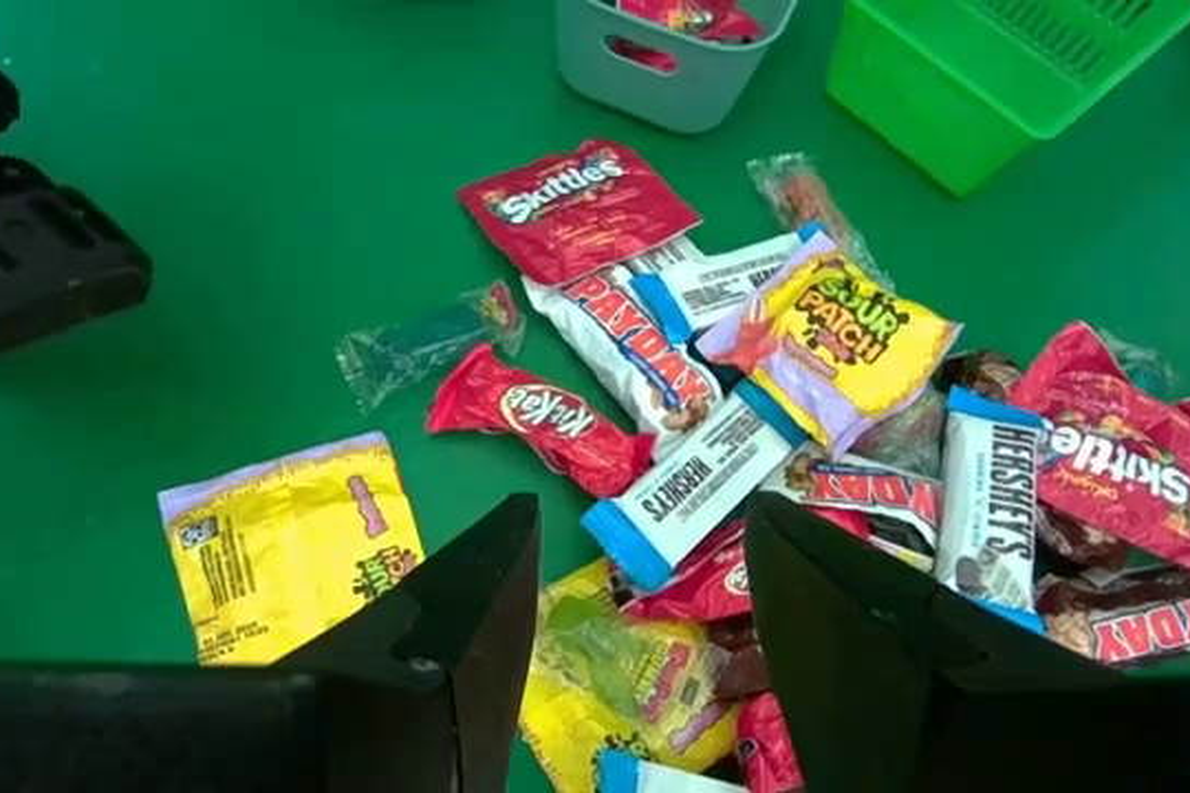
> Going to the candy at 576,210 after the yellow packet at 291,531, would the gripper head right or left?
(A) right
(B) left
A
> After an up-down flip of the picture, where would the candy at 576,210 sit relative to the yellow packet at 291,531: right or left?
(A) left
(B) right
B
